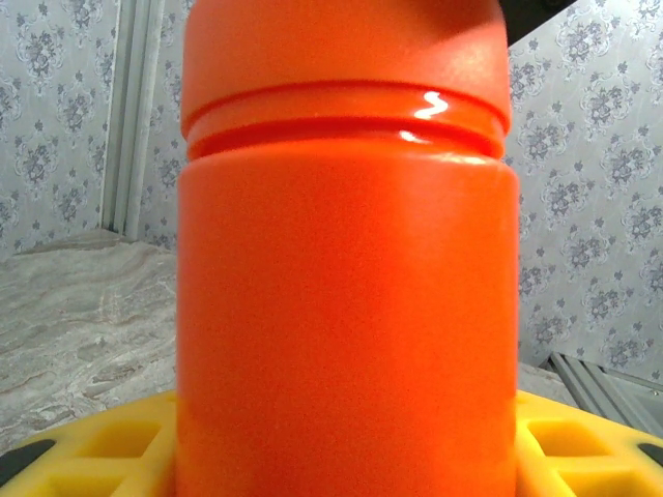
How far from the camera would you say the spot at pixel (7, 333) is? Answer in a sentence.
The camera sees the spot at pixel (7, 333) at a depth of 354 mm.
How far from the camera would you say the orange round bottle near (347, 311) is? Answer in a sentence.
The camera sees the orange round bottle near (347, 311) at a depth of 46 mm.
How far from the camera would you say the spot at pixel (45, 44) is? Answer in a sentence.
The camera sees the spot at pixel (45, 44) at a depth of 467 mm.
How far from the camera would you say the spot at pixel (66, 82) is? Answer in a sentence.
The camera sees the spot at pixel (66, 82) at a depth of 511 mm.
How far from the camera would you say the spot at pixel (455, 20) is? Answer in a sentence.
The camera sees the spot at pixel (455, 20) at a depth of 50 mm.
